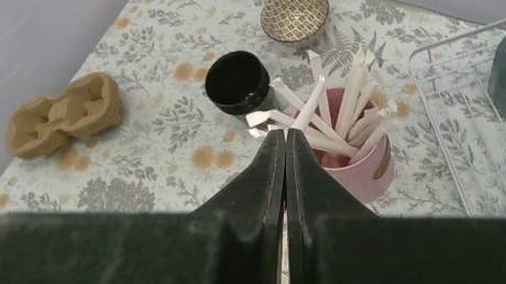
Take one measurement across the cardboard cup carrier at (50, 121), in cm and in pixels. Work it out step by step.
Actual size ≈ 22.0 cm
Endpoints: (6, 140), (119, 93)
Size in the image = √((119 - 6)² + (140 - 93)²) = 122 px
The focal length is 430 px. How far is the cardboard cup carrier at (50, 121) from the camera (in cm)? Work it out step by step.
Distance from the camera = focal length × actual size / size in the image = 430 × 22.0 / 122 = 77.5 cm
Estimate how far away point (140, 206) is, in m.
0.695
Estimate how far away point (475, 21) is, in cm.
68.7
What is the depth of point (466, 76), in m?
0.640
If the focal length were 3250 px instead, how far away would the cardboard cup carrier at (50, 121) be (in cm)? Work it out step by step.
Distance from the camera = focal length × actual size / size in the image = 3250 × 22.0 / 122 = 586.1 cm
